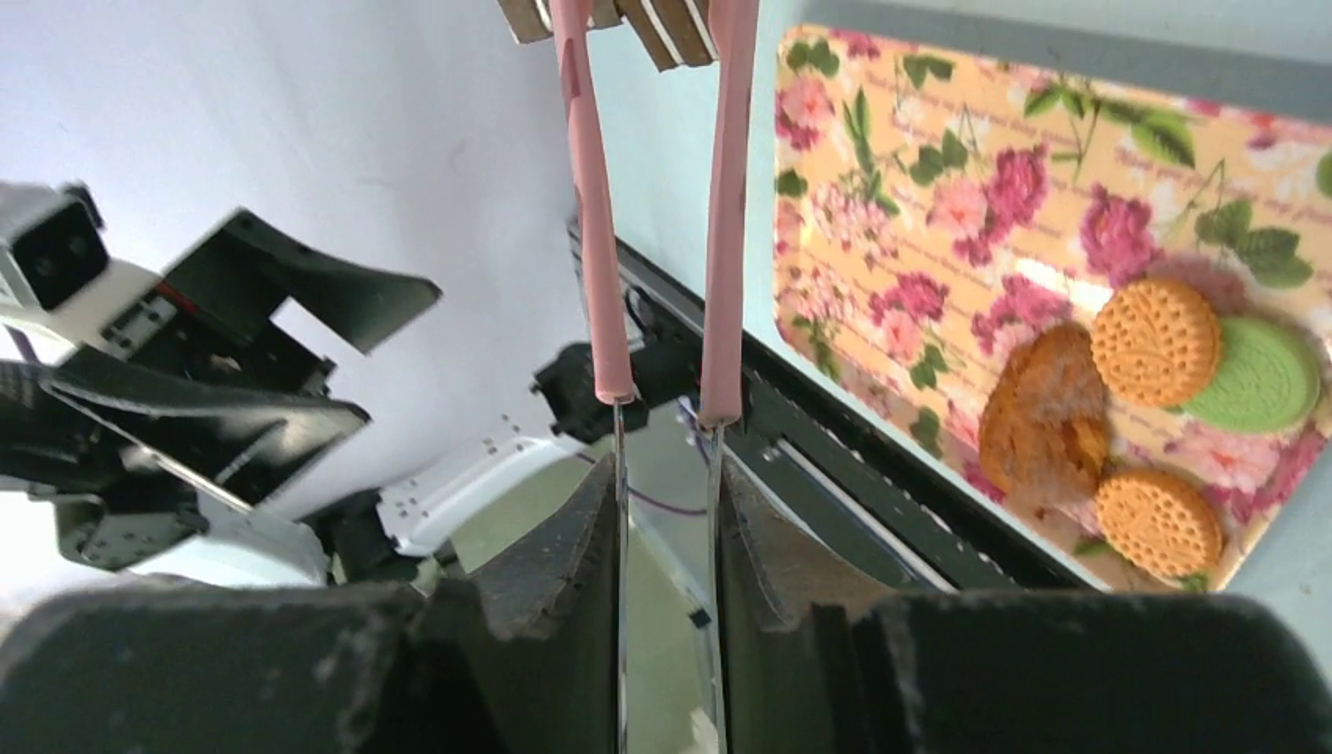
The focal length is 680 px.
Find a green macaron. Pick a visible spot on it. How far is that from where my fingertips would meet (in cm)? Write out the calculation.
Where the fingertips would meet: pixel (668, 459), depth: about 14.9 cm
Green macaron: pixel (1260, 396), depth: about 23.2 cm
Forward = object depth - fingertip depth = 23.2 - 14.9 = 8.3 cm
Right of the fingertips: about 20.5 cm
Down from the fingertips: about -1.1 cm
Straight-line distance = sqrt(forward^2 + right^2 + down^2) = sqrt(8.3^2 + 20.5^2 + (-1.1)^2) = 22.1 cm
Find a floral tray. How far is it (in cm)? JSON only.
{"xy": [996, 187], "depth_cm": 30.3}
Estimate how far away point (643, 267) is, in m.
0.716
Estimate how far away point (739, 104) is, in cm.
12.0
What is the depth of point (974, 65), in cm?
28.5
